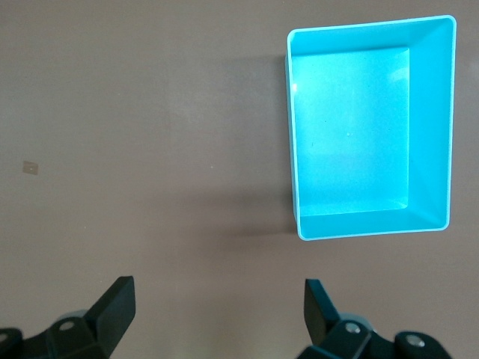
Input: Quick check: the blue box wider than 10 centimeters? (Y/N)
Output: Y
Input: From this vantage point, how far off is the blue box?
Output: roughly 52.2 centimeters
